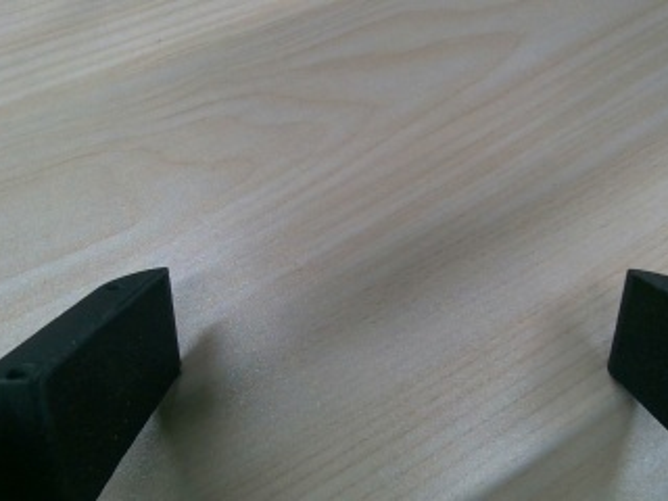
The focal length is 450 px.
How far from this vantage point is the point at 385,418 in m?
0.110

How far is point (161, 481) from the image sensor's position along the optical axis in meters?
0.090

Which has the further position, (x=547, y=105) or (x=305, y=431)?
(x=547, y=105)

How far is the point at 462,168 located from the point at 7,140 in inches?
6.12

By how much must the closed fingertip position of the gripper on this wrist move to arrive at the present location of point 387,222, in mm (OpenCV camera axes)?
(2, -16, 24)

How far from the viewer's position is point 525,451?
105mm

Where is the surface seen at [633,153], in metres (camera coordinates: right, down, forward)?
(0.100, -0.032, 0.146)

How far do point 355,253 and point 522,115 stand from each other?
8.1cm

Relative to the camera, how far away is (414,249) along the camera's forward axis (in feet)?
0.434

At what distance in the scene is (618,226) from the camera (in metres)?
0.135

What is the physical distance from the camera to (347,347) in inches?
4.69

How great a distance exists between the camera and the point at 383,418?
0.362 feet

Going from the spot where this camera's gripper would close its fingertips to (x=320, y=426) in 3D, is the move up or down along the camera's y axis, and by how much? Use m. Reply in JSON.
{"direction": "down", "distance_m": 0.035}

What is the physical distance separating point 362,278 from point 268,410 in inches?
1.69

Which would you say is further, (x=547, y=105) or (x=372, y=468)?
(x=547, y=105)

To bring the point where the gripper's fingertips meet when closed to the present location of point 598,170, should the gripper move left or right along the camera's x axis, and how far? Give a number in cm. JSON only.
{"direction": "right", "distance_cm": 7.2}

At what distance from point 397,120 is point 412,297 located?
0.220ft

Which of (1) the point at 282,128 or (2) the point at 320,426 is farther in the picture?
(1) the point at 282,128

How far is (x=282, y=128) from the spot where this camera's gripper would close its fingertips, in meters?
0.074

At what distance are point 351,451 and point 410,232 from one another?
0.063 metres

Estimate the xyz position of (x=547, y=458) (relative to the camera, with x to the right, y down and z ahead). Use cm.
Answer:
(5.0, 4.9, 10.4)

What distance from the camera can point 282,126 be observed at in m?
0.158

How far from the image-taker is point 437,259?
0.131 m

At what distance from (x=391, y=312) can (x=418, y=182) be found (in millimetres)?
45

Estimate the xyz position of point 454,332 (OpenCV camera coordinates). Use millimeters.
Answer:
(32, 22, 121)
